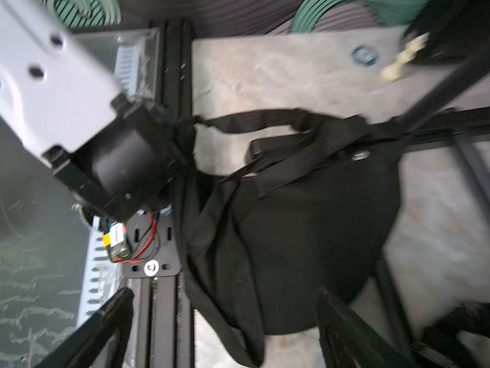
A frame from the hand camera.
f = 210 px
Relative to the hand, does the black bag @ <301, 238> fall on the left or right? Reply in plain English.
With the gripper as reference, the black bag @ <301, 238> sits to the right.
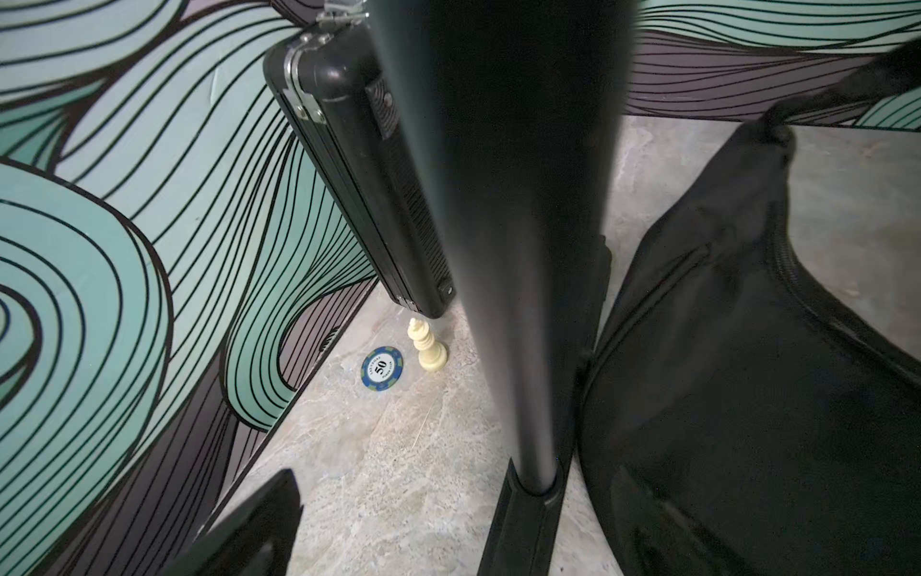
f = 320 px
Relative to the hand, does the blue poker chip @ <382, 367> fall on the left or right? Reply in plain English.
With the gripper as reference, the blue poker chip @ <382, 367> sits to the left.
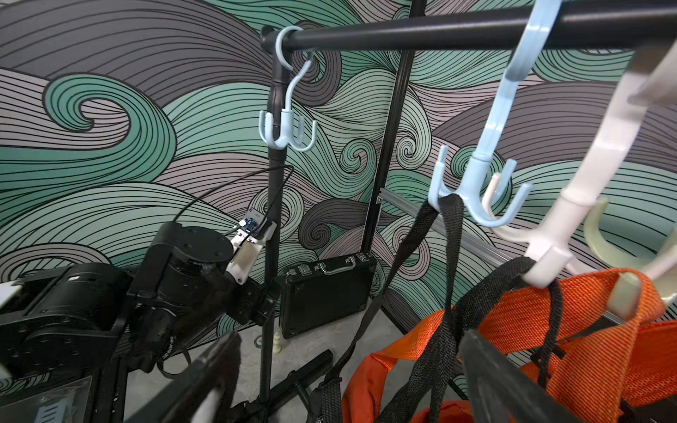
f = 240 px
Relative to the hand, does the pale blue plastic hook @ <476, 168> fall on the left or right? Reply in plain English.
With the gripper as reference, the pale blue plastic hook @ <476, 168> sits to the right.
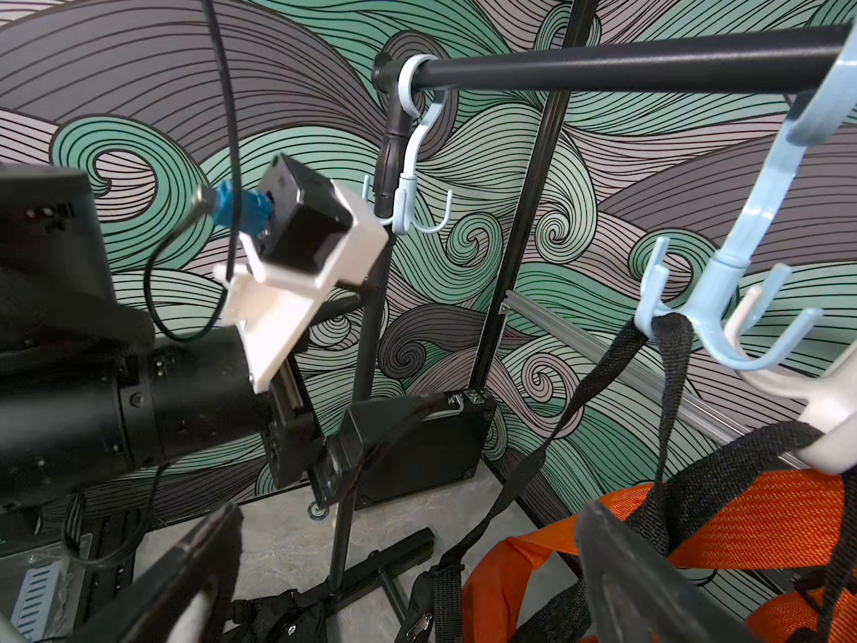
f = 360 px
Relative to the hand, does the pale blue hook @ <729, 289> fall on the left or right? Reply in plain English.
With the gripper as reference, the pale blue hook @ <729, 289> sits to the right.
